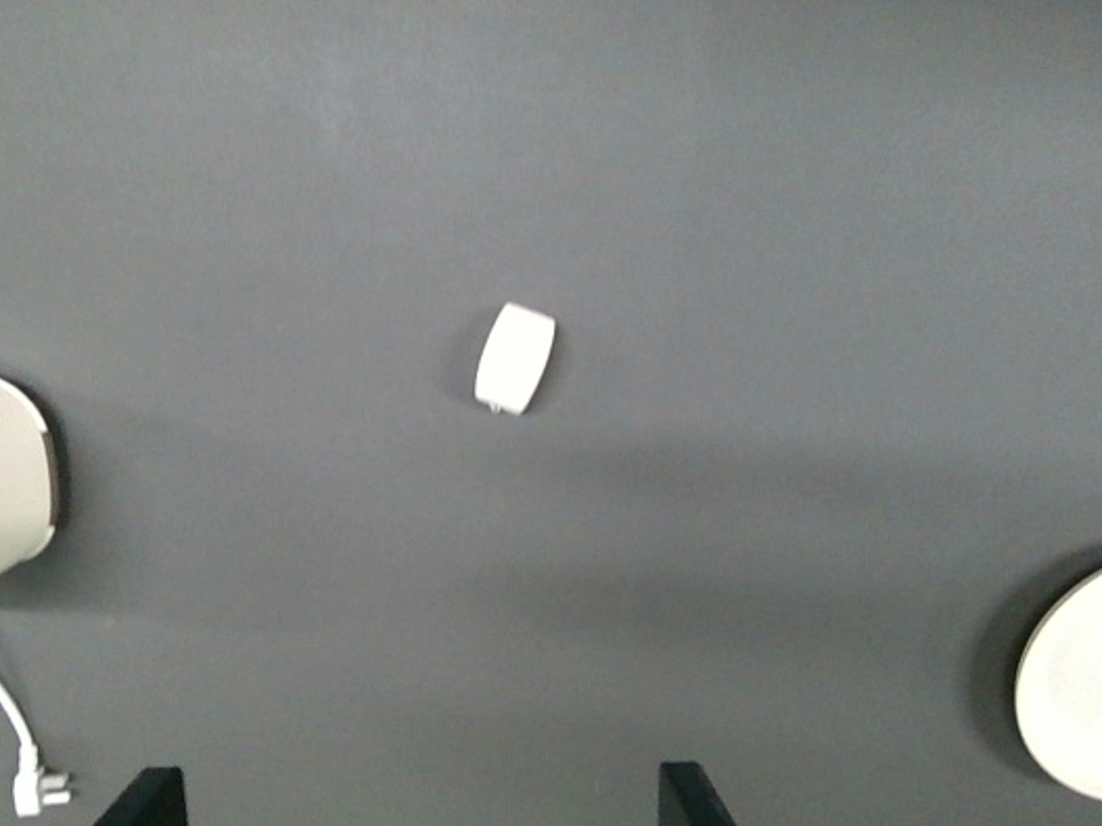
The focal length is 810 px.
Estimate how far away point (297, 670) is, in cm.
61.0
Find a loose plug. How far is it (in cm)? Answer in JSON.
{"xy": [34, 791], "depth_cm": 65.4}
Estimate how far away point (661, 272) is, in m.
0.497
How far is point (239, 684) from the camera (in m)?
0.618
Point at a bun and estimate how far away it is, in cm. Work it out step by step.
Location: (513, 356)
Opposite edges: (495, 410), (532, 310)
Size in pixels = √((532 - 495)² + (410 - 310)²) = 107 px
True size ≈ 6.5 cm
Distance = focal length × true size / size in pixels = 810 × 6.5 / 107 = 49.2 cm
